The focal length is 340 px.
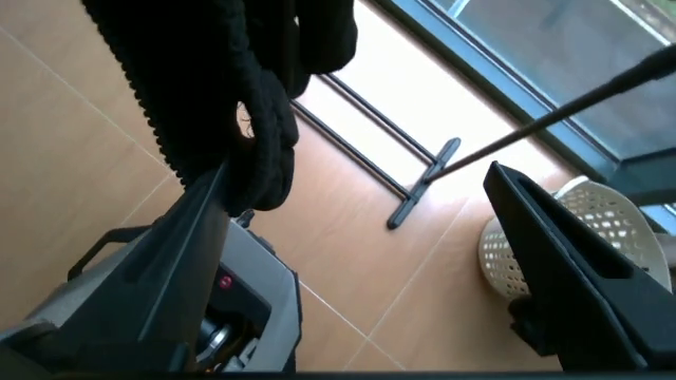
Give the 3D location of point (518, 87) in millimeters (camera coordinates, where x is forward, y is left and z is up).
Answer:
(1273, -688, 390)

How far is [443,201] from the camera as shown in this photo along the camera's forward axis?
123.0 centimetres

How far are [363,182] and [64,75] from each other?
3.473ft

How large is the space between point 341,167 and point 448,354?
0.730 metres

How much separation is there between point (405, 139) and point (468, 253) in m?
0.465

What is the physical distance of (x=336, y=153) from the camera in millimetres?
1198

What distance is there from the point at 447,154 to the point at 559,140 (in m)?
0.441

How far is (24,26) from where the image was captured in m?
1.136

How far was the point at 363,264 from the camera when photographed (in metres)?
1.156

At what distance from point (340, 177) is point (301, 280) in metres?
0.367

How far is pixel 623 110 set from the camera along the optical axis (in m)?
1.110

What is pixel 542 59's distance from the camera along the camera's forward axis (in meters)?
1.165

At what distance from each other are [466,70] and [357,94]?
43.4 cm

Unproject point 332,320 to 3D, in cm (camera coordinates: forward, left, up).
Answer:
(111.6, 0.7, -42.1)

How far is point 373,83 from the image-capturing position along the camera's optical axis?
1.252 metres

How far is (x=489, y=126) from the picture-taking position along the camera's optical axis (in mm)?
1292

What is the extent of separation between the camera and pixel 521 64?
4.067 feet

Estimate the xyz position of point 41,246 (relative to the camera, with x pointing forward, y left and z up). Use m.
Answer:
(1.039, 0.895, -0.169)
